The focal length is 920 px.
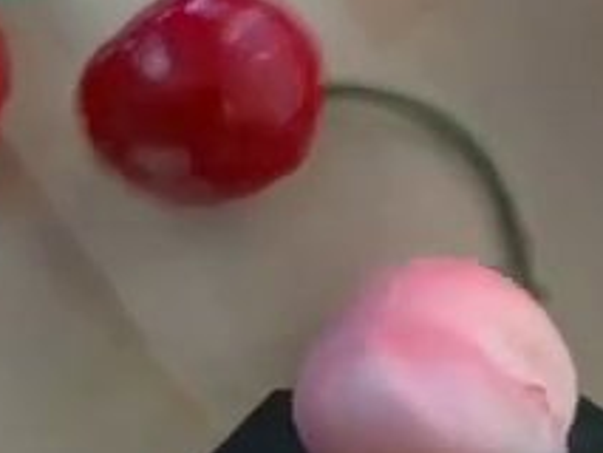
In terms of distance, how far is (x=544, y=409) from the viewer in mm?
87

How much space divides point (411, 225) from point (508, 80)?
0.021 meters

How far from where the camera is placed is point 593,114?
111mm

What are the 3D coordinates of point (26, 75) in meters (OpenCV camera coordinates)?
(-0.032, -0.018, 0.112)

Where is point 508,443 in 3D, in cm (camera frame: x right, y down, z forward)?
(1.9, 2.0, 8.4)

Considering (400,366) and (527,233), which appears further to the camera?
(527,233)

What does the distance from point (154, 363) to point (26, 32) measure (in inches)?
1.65

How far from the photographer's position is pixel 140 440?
111 mm

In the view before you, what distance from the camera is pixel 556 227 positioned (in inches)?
4.34

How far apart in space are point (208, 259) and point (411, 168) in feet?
0.088

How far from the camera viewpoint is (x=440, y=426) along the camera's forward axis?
8.4cm

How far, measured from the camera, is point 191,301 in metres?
0.111

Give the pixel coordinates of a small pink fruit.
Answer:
(434,406)

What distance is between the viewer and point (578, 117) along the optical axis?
0.364 feet

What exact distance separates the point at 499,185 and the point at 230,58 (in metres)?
0.035

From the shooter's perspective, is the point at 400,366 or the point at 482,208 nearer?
the point at 400,366

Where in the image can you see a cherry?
(202, 89)

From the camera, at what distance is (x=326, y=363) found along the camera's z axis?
0.092 m
